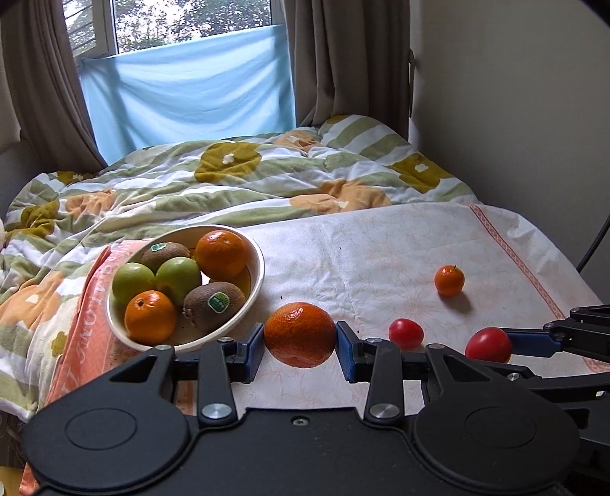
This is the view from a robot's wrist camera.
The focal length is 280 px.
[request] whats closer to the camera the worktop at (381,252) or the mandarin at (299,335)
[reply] The mandarin.
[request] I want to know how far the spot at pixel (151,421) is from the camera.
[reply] 52 mm.
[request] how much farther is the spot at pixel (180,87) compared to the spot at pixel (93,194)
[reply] 305 mm.
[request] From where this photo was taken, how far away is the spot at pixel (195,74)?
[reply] 1168 mm.
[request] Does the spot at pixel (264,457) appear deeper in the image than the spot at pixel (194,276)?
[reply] No.
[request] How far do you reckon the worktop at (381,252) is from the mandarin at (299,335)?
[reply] 266 mm.
